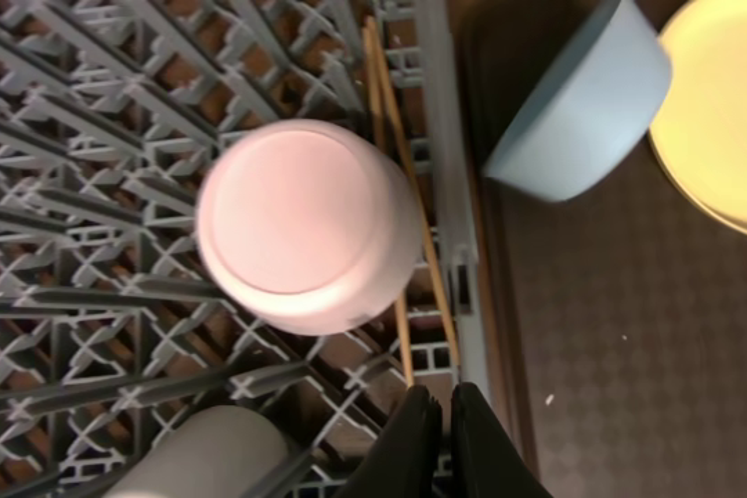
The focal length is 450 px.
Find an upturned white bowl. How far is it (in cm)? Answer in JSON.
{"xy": [307, 220], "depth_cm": 20.5}
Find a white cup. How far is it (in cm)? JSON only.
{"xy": [198, 454], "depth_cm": 22.0}
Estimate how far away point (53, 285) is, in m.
0.302
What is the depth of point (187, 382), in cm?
24.6
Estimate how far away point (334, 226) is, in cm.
20.2
